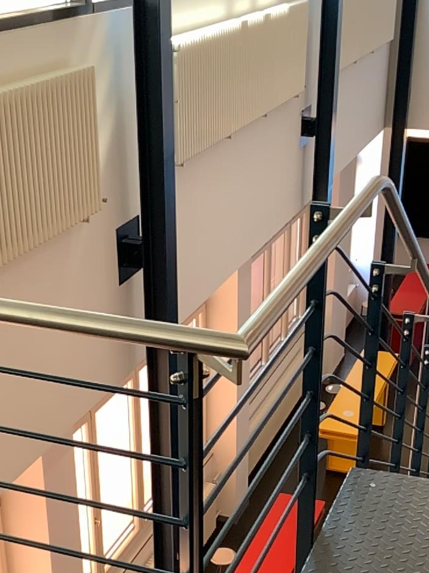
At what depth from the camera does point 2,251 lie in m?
4.49

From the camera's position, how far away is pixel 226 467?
6.13 ft

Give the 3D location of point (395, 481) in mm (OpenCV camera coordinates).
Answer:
(558, 595, 2936)

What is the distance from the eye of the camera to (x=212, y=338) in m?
1.62

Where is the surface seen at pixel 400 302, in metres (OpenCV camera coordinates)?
(0.74, 0.06, 3.84)

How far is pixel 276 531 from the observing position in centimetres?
240

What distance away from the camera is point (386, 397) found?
4.50m

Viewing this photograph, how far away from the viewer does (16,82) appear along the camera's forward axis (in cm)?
454

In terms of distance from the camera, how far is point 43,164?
4.82 metres

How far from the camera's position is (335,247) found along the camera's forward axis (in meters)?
2.61

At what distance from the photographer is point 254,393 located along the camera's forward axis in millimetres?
2135

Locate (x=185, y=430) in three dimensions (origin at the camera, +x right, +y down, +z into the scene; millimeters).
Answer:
(-54, 266, 1790)
